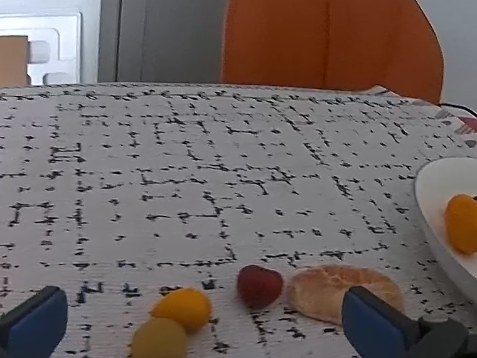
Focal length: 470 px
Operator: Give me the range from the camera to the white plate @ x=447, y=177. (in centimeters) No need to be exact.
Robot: That's 35 cm.
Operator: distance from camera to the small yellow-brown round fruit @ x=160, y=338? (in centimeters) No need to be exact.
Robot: That's 20 cm.
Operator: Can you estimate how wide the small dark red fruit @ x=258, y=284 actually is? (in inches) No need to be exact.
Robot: Looks like 1 in.
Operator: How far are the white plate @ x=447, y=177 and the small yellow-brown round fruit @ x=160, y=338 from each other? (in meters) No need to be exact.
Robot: ~0.27 m
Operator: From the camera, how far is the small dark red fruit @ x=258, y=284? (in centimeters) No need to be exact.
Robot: Somewhere near 25 cm.
